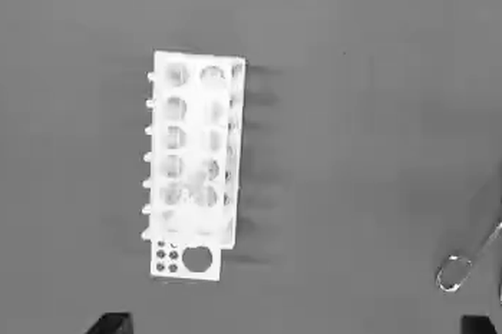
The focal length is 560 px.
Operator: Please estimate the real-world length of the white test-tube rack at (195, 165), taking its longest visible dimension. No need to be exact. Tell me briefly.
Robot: Around 9 inches long.
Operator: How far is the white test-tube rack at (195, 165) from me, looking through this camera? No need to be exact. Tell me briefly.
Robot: About 21 inches from the camera.
